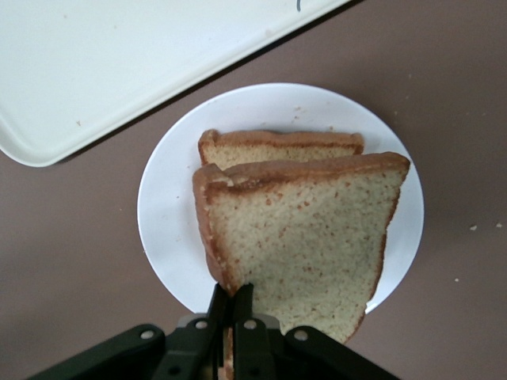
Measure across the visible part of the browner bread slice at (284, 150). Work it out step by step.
True span ≈ 12.1 cm
Opposite edges: (199, 149), (362, 152)
Apparent span = sqrt((362 - 199)^2 + (152 - 149)^2) = 163 px
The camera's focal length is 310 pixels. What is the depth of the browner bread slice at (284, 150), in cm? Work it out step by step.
Depth = focal length * true span / apparent span = 310 * 12.1 / 163 = 23.0 cm
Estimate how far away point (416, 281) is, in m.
0.29
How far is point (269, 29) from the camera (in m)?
0.22
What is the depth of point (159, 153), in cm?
23.5
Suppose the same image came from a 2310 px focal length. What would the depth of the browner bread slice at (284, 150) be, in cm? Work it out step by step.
Depth = focal length * true span / apparent span = 2310 * 12.1 / 163 = 171.5 cm
